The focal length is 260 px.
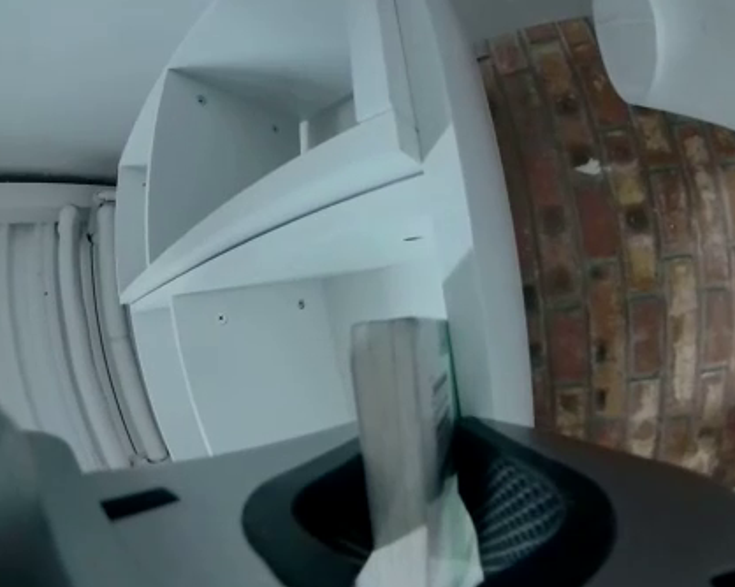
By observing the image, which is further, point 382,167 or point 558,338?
point 558,338

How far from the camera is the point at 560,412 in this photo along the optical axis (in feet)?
1.065

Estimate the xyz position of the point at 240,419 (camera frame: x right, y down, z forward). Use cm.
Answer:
(-16.9, 16.0, 32.4)

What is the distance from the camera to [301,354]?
1.383 ft

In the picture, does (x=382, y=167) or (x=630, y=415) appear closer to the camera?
(x=382, y=167)

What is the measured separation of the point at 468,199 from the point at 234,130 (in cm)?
40.5

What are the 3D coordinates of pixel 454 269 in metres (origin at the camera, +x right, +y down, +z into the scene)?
(0.037, -0.010, 0.109)

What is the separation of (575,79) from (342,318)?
539mm

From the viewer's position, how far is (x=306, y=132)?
459mm

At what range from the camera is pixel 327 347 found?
46.8cm

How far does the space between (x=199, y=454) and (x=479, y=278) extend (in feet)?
1.246

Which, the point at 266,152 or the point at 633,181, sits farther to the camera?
the point at 266,152

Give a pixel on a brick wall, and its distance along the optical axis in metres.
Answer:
[646,278], 0.239 metres

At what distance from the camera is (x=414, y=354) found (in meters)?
0.074

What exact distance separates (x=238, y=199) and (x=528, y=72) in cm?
45.2

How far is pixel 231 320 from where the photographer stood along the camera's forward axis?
33.7cm

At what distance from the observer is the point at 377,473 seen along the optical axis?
0.247ft

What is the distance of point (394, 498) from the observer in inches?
2.83
